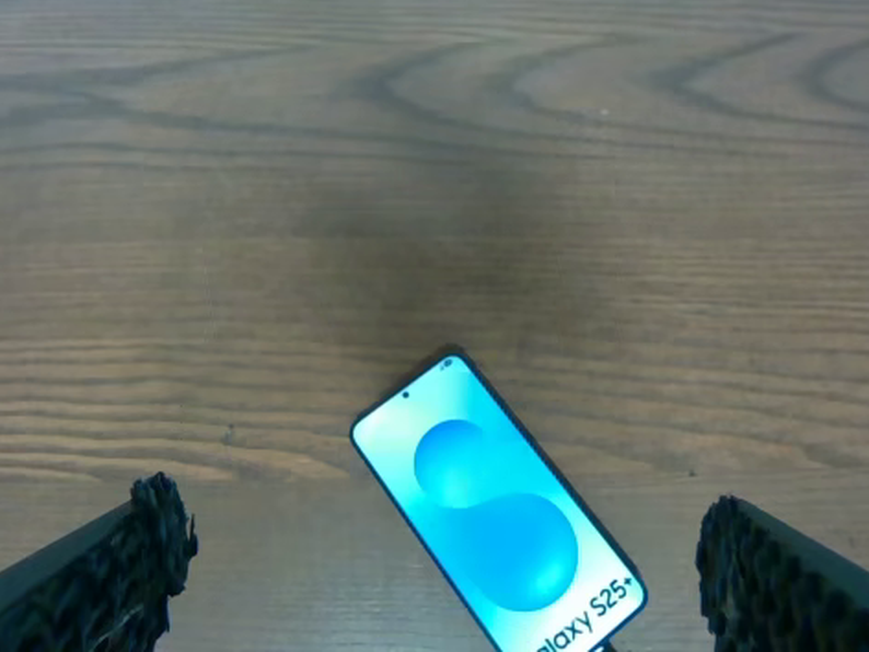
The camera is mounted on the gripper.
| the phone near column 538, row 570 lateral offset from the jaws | 5 cm to the right |
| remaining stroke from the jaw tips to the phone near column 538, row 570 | 13 cm |
